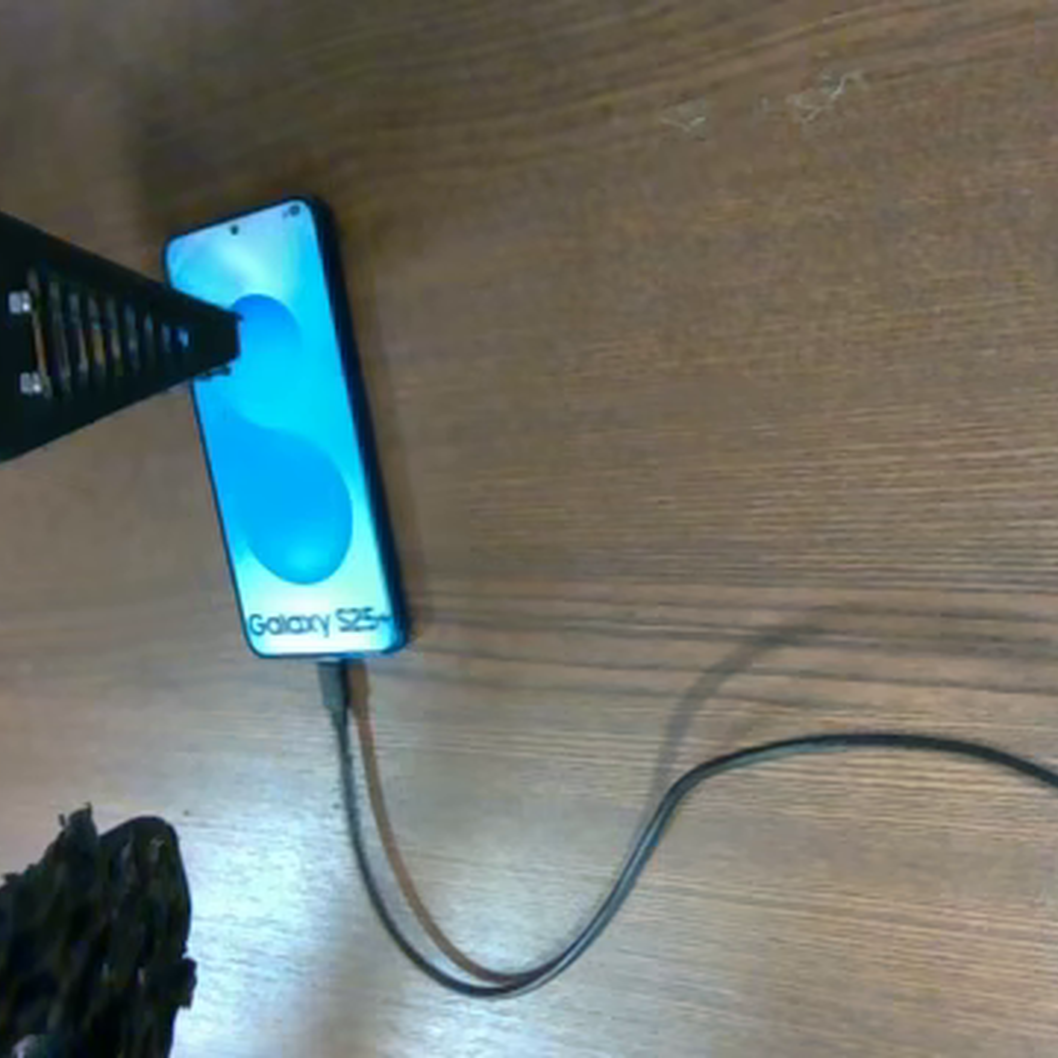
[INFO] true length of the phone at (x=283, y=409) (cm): 15.7
